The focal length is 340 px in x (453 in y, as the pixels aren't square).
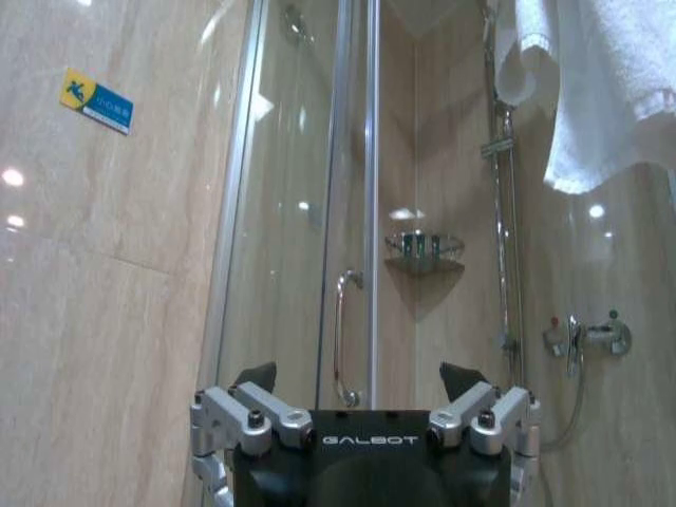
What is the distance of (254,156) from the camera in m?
0.872

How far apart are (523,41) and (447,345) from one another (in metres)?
0.861

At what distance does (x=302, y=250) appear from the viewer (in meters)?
0.626

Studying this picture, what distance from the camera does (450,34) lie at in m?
1.532

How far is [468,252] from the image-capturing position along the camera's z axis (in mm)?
1243

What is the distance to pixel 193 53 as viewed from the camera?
86.0cm

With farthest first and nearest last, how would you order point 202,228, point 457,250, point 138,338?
point 457,250
point 202,228
point 138,338

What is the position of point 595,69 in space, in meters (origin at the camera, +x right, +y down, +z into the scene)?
(0.311, -0.179, 0.431)

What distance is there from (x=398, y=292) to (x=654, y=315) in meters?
0.714

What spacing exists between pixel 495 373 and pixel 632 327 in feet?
1.143

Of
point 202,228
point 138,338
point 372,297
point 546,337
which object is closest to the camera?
point 372,297

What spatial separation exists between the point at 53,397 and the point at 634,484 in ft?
3.949

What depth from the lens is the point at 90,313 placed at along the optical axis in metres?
0.648

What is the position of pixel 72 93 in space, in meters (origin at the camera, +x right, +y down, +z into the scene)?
(-0.536, -0.247, 0.673)

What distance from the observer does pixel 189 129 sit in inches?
32.55

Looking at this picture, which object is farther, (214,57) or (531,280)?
(531,280)

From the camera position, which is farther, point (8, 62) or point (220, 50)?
point (220, 50)

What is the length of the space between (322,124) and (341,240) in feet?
0.685

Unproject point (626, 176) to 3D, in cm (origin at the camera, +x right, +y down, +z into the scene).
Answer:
(77.1, -17.3, 94.9)

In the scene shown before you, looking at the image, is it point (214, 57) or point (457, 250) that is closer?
point (214, 57)

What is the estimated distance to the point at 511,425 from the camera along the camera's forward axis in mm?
145

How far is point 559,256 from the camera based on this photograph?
1.033 m

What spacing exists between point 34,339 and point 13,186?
20.3cm
